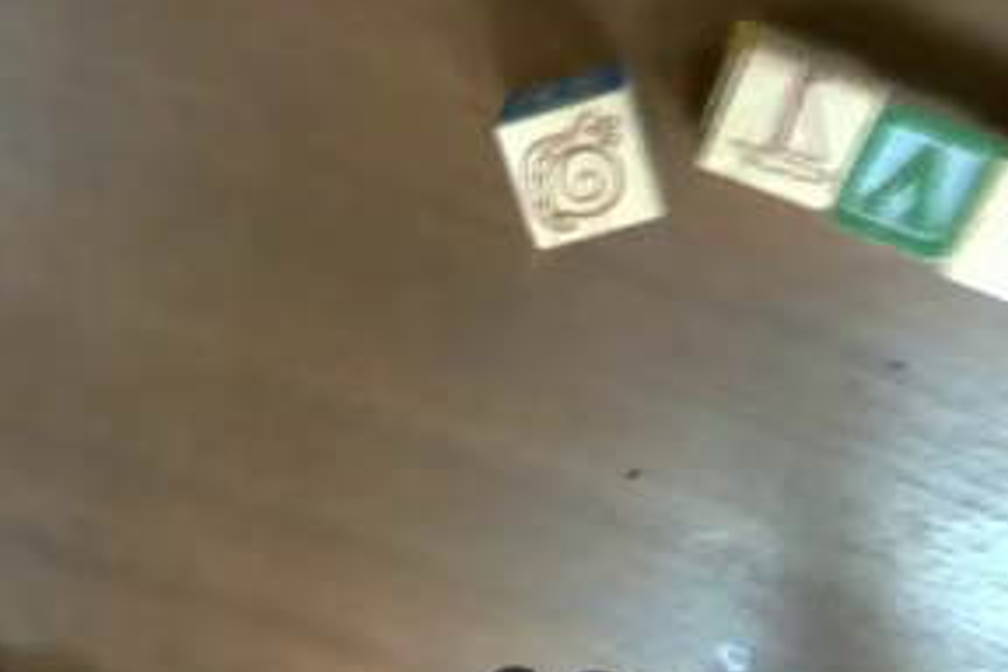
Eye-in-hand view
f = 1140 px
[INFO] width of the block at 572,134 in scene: 3.1 centimeters.
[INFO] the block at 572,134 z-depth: 24.9 centimeters.
